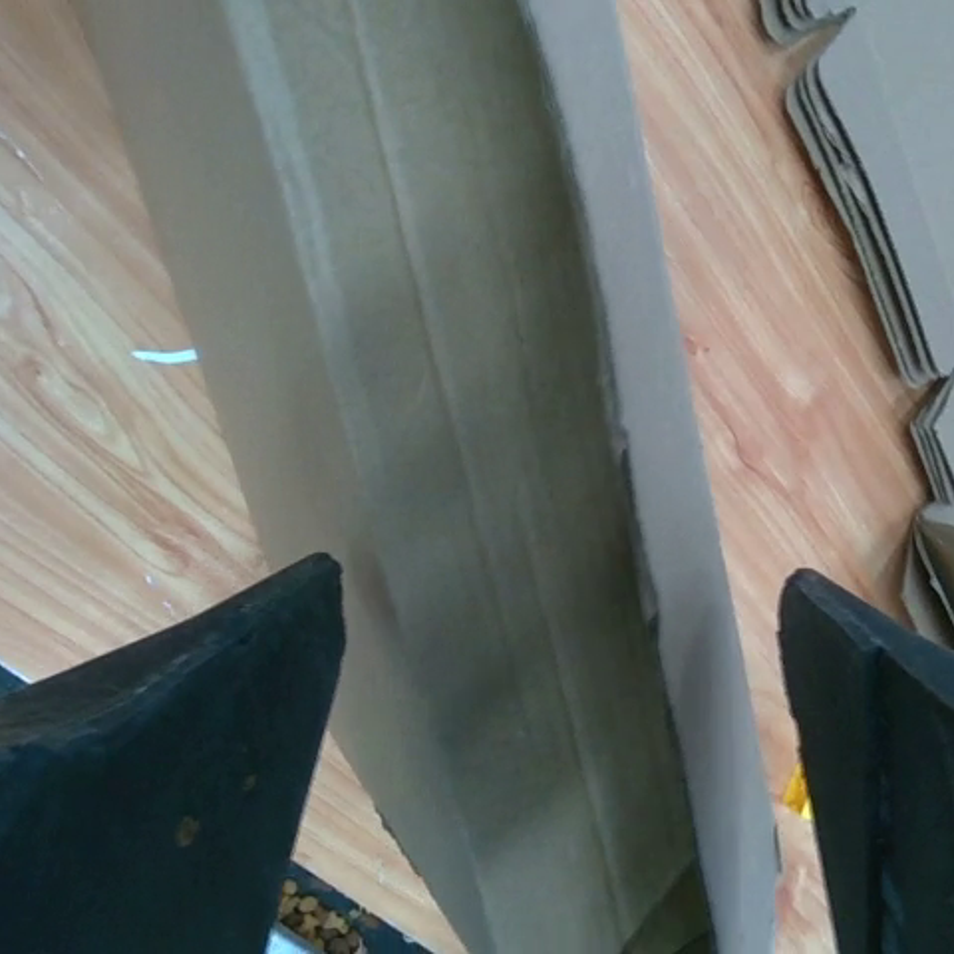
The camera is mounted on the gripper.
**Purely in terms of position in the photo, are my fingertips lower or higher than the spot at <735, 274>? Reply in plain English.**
In the photo, the fingertips appear lower than the spot at <735, 274>.

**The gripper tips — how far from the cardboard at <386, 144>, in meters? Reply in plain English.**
The cardboard at <386, 144> is 0.075 metres away.

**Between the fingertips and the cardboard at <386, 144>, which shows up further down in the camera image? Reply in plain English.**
The fingertips are further down in the camera image.

